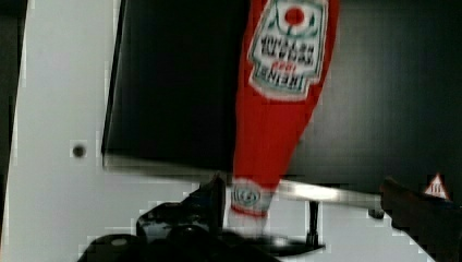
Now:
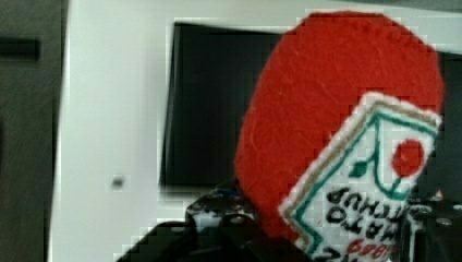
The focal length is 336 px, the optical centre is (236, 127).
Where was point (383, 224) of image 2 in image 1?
moved
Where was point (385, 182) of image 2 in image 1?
moved
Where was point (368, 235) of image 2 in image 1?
moved
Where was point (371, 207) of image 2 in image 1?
moved
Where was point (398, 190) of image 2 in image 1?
moved
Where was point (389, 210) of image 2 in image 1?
moved
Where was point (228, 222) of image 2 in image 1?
on the gripper
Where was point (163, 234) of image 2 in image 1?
on the gripper
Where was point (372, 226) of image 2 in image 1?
moved
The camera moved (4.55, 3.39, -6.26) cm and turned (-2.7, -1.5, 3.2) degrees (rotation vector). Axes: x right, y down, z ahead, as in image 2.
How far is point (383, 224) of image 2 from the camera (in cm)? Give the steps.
Match in image 1: it moved, so can't triangulate
Depth by eye ≈ 12.0 cm
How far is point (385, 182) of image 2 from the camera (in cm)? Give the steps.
Match in image 1: it moved, so can't triangulate
Depth by eye ≈ 11.8 cm
